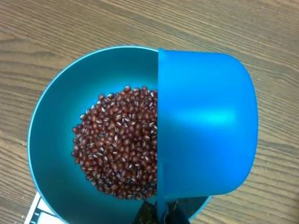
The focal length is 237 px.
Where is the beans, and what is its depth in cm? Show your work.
Position in the image: (119, 146)
Edges: (114, 195), (114, 93)
Apparent size = 195 - 93 = 102 px
Physical size ≈ 11.0 cm
Distance = focal length · physical size / apparent size = 237 · 11.0 / 102 = 25.6 cm
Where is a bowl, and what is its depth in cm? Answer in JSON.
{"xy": [54, 109], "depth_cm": 21.9}
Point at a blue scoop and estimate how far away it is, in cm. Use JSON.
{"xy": [206, 123], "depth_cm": 9.4}
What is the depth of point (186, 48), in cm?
32.0
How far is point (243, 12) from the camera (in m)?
0.330
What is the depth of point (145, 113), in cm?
24.9
